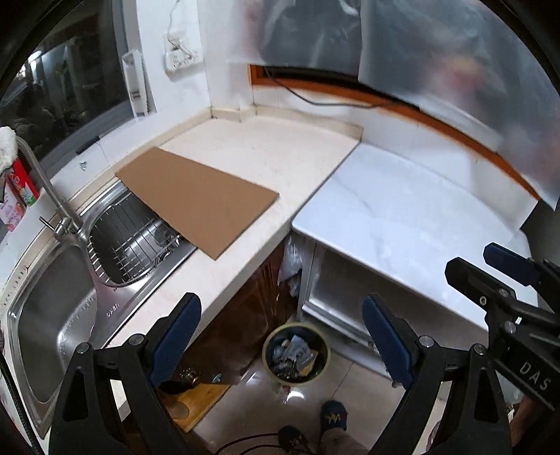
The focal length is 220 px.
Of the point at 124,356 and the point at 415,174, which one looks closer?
the point at 124,356

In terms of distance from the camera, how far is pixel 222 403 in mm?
718

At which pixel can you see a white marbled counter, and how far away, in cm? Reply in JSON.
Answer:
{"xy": [413, 217], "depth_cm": 36.0}

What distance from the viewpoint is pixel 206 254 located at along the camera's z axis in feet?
1.025

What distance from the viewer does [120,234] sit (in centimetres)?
47.0

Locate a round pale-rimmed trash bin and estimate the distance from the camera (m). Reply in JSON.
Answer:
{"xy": [296, 354], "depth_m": 0.771}

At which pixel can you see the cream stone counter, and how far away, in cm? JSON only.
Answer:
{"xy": [280, 154], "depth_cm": 49.8}

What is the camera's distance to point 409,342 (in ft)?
0.218

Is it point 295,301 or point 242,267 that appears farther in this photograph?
point 295,301

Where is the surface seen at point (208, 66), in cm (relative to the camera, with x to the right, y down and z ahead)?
(-25.4, -60.1, 56.0)

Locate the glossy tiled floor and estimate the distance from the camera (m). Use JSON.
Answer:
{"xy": [336, 388], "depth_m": 0.760}

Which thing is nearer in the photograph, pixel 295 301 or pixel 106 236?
pixel 106 236

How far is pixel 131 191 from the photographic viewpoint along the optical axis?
1.544 ft

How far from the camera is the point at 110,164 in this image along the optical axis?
48.4cm

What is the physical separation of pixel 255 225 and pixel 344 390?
879 millimetres

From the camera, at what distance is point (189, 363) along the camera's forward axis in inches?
12.51

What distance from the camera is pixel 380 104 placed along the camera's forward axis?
43.1 centimetres

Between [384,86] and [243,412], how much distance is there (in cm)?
120.4

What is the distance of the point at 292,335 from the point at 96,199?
0.845 meters

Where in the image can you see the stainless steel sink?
(52, 314)

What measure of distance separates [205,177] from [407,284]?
1.416ft

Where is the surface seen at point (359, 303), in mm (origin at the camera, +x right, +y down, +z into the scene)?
(184, 156, 456)

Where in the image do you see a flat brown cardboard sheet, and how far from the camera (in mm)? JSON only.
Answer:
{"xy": [197, 201], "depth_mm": 388}
